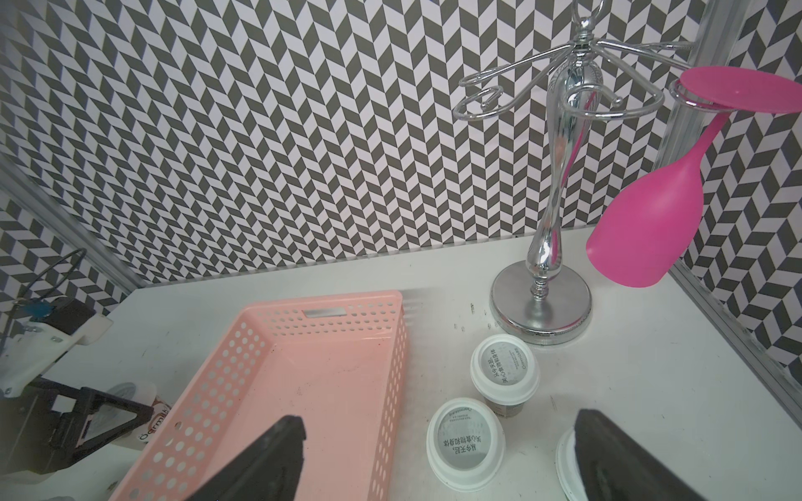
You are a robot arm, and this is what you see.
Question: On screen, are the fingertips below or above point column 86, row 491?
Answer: above

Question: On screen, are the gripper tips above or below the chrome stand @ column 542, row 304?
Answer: below

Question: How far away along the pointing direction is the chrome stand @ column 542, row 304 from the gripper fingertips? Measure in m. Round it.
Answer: 0.28

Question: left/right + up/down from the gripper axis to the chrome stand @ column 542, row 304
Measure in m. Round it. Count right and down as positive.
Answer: [+0.17, +0.15]

